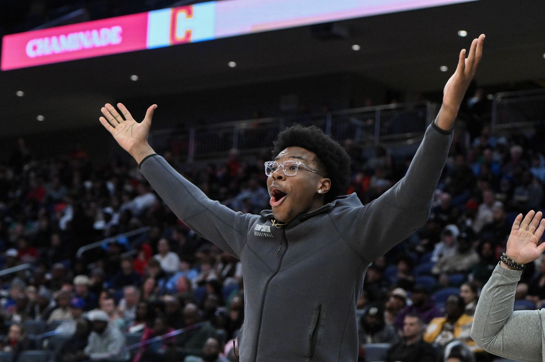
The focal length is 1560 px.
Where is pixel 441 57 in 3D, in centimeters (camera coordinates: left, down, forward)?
(-298, -218, 2755)

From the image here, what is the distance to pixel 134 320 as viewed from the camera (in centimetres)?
1739

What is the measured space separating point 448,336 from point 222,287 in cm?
553

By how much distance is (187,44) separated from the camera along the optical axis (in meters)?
26.0

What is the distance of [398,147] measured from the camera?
25.6m

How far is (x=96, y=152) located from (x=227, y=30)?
16.3 metres

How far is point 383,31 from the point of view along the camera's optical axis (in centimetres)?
2387

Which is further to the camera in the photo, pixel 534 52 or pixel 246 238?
pixel 534 52

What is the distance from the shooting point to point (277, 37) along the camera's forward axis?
2498cm

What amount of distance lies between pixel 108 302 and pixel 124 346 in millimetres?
1692

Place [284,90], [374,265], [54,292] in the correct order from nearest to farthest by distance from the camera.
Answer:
[374,265]
[54,292]
[284,90]

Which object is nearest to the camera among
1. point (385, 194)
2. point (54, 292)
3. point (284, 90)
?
point (385, 194)

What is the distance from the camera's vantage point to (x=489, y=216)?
18.3 metres

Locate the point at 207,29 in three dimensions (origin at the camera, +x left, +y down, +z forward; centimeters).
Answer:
(100, -234, 2408)

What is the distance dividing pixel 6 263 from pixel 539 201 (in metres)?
10.1

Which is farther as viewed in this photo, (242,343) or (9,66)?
(9,66)

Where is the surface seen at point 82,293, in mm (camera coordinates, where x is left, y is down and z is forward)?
(2427, 1434, 19953)

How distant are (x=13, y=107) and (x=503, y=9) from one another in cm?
1733

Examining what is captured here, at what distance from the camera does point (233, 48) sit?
26.5 m

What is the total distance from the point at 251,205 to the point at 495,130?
177 inches

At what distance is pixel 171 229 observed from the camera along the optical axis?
78.9 feet

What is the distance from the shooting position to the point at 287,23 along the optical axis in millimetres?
22891

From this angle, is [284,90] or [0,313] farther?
[284,90]
